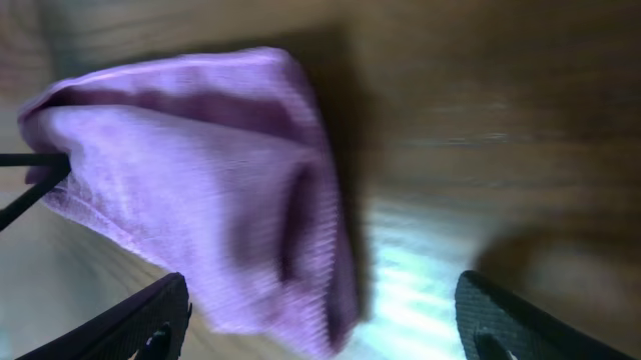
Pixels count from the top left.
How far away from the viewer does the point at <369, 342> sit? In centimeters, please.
12.8 centimeters
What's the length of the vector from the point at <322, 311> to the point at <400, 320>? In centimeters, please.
2.9 centimeters
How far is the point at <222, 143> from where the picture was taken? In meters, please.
0.132 meters
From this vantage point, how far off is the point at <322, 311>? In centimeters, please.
12.1 centimeters
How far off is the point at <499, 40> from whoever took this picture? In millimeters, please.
85 millimeters
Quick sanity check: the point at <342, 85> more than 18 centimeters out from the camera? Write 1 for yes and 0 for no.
0
